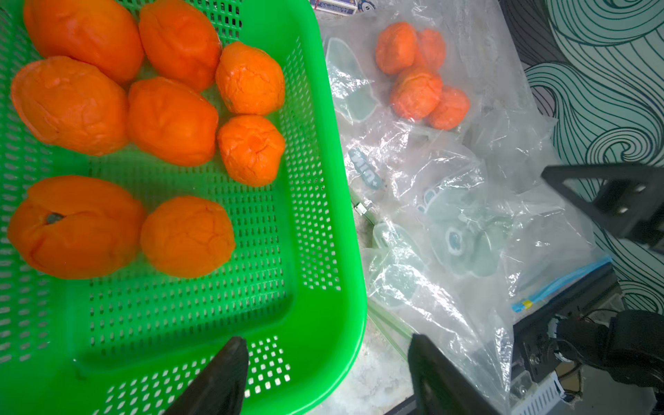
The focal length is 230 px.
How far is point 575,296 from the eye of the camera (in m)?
0.463

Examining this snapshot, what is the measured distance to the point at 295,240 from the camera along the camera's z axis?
0.262 meters

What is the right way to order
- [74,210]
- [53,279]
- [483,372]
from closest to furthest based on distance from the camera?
[74,210] < [53,279] < [483,372]

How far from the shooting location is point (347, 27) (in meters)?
0.374

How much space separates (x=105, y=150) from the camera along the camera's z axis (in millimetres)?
194

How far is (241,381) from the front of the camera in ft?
0.279

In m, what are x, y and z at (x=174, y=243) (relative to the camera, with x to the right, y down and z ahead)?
(-0.115, 0.024, 0.173)

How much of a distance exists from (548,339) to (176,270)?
0.562 m

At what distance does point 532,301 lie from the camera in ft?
1.331

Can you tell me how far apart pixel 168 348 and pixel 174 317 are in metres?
0.024

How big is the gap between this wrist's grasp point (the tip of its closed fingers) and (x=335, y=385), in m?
0.105

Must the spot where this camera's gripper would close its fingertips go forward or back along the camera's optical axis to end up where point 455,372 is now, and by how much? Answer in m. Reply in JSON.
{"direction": "back", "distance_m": 0.025}

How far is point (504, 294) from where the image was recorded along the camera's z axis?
39.1 cm

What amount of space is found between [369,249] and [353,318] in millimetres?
130

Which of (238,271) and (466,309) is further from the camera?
(466,309)

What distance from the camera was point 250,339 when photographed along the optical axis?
0.739ft

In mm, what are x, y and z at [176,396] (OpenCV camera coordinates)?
(-110, 126, 167)

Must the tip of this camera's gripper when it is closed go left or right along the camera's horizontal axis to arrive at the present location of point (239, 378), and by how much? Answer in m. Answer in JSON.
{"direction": "left", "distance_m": 0.032}

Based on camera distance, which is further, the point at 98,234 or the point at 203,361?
the point at 203,361

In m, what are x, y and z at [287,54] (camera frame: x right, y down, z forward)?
(-0.045, -0.158, 0.253)

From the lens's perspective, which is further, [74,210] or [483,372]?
[483,372]

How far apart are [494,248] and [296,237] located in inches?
13.96

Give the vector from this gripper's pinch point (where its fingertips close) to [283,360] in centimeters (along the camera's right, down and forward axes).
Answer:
(-3.8, 6.8, 9.9)

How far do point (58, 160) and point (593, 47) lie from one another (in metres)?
0.927

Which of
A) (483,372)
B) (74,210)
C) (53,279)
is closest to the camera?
(74,210)

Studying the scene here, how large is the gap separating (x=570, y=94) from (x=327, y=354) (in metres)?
0.782

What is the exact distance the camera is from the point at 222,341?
0.224 metres
